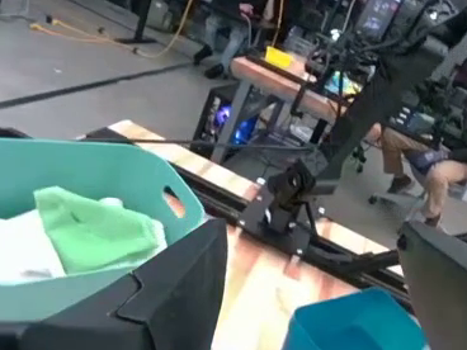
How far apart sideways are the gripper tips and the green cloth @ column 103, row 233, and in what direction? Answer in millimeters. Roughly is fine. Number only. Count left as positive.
213
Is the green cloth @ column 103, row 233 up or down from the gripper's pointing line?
down
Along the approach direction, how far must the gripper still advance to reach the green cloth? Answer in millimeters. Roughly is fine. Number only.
311
